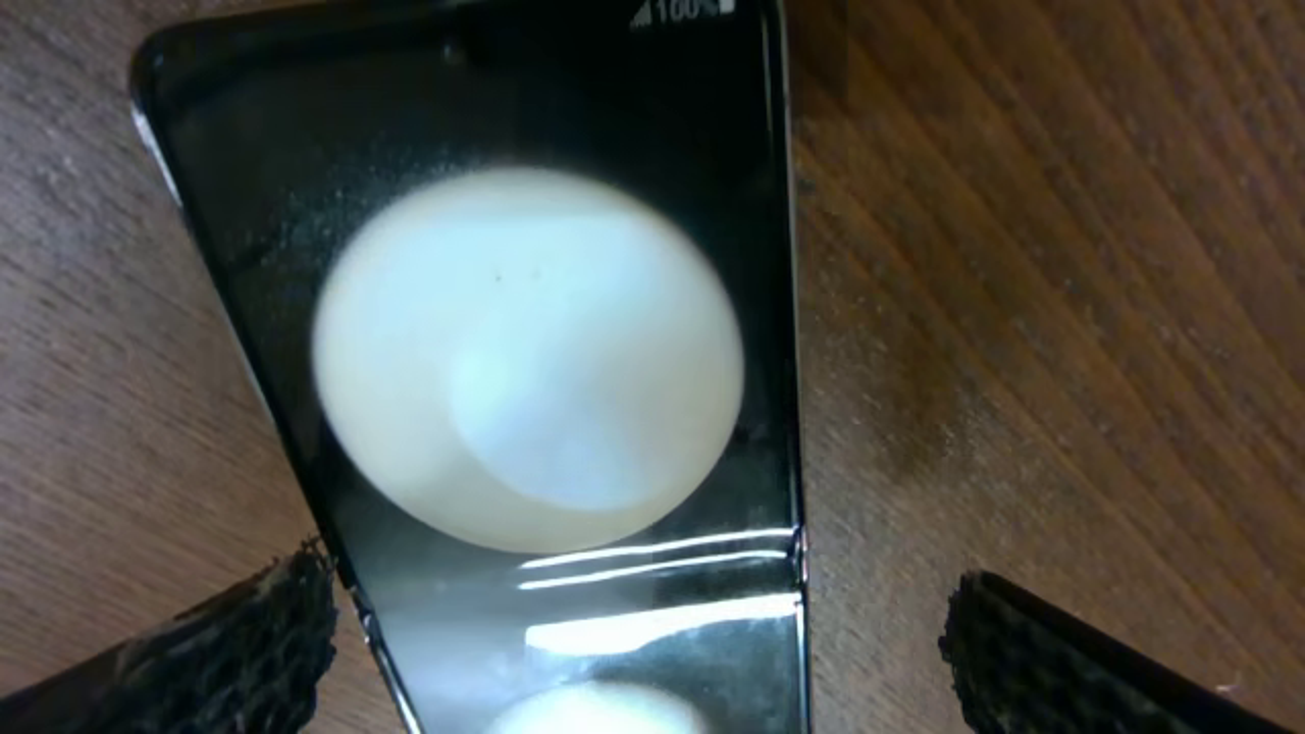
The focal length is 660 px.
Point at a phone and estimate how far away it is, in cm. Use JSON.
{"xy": [319, 105], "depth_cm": 7.6}
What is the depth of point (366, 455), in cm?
9.4
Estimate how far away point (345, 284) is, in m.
0.084
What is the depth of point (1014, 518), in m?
0.115
